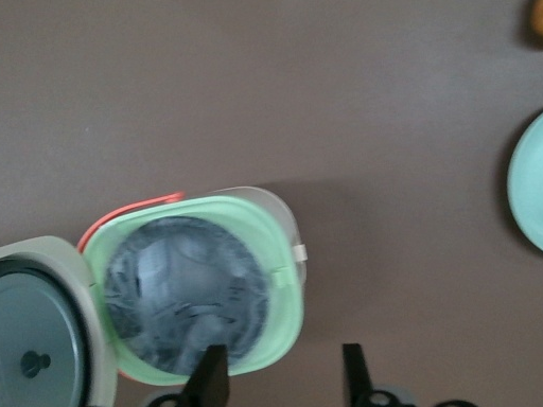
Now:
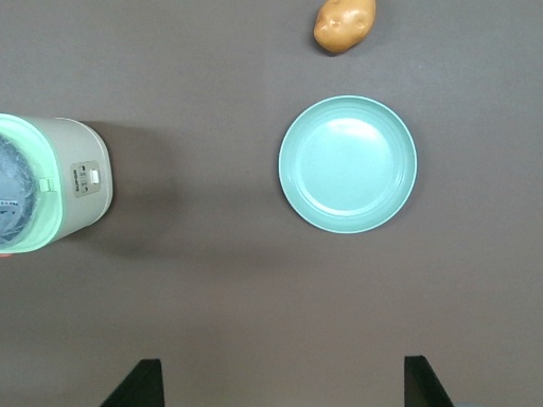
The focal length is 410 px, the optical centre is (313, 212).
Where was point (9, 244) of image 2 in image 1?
[239, 363]
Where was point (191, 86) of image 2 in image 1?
[380, 119]
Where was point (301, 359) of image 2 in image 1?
out of view
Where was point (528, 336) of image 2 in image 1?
out of view
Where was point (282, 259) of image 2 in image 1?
[517, 309]
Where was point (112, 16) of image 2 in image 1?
[275, 54]
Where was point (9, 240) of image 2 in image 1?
[240, 358]
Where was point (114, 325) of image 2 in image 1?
out of view
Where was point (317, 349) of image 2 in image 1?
out of view
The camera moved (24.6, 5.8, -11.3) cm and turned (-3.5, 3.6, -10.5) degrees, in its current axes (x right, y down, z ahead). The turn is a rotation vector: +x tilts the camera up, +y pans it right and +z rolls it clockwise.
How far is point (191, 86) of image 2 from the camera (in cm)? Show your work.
Match in image 1: (380, 119)
Lens distortion: small
Corrected for the turn = (380, 119) rotated by (3.5, -3.6, 10.5) degrees = (373, 105)
Parallax in x = 373 - 191 = 182 px
Pixels from centre = 373 - 313 = 60 px
Depth = (focal length × move right - pixels from centre × move ahead) / parallax = (410 × 24.6 - 60 × (-11.3)) / 182 = (10086 - (-678)) / 182 = 10764 / 182 = 59.1 cm
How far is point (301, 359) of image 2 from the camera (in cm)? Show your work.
Match in image 1: out of view, so can't triangulate
Depth by eye ≈ 67.5 cm
